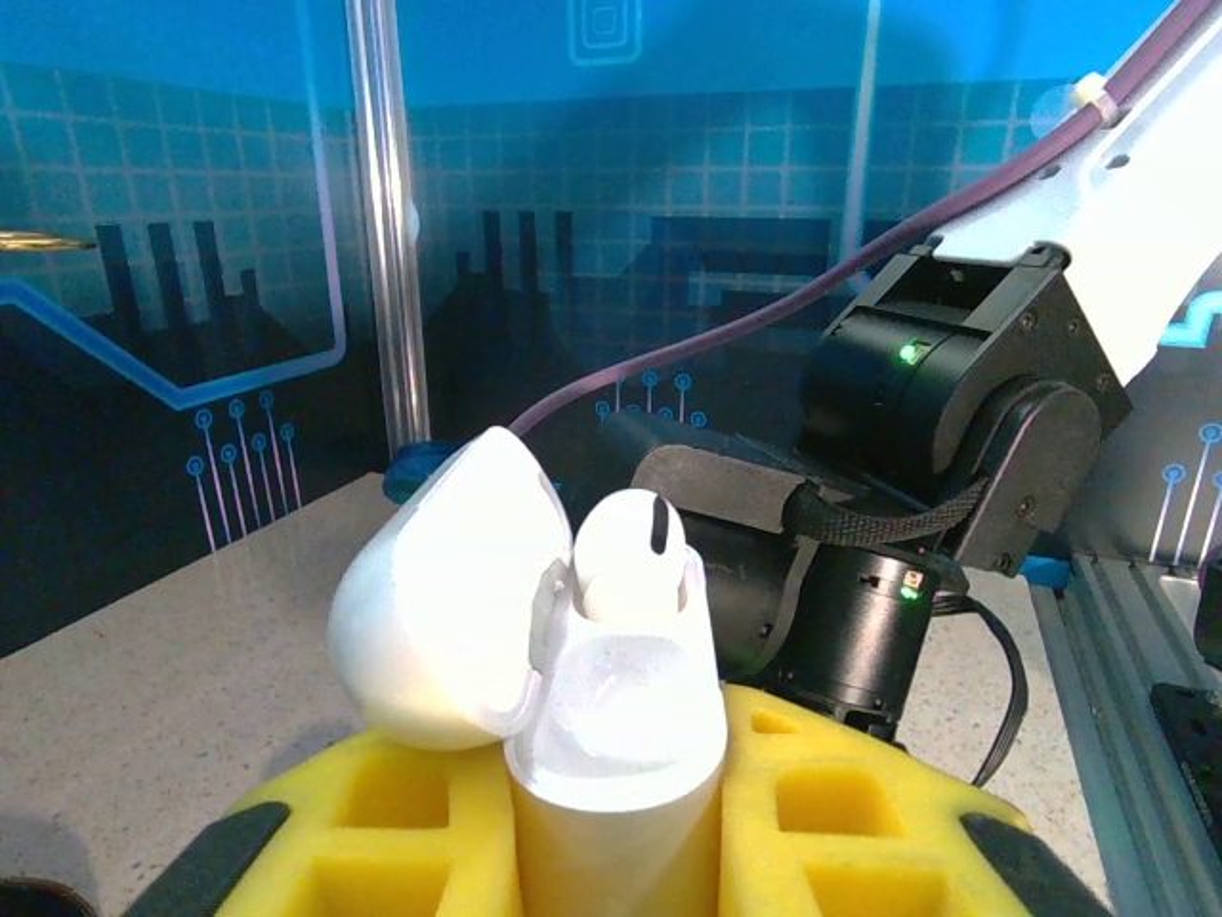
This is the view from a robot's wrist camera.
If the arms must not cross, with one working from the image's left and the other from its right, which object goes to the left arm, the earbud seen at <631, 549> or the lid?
the lid
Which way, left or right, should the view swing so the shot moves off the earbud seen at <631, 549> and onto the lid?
left
